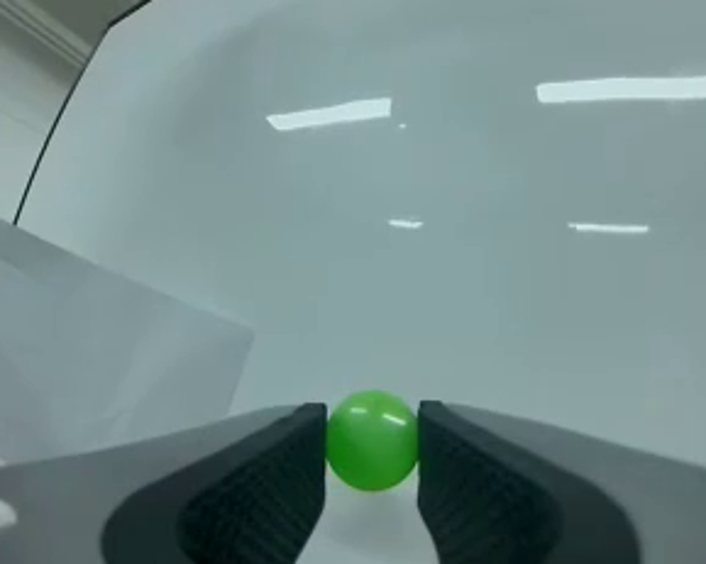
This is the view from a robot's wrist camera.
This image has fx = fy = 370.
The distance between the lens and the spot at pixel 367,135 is 20.4 cm.
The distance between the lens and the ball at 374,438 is 11.7 cm.
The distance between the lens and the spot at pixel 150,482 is 6.4 cm.
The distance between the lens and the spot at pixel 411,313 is 17.2 cm.
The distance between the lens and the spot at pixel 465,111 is 17.8 cm.
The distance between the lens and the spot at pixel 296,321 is 20.0 cm.
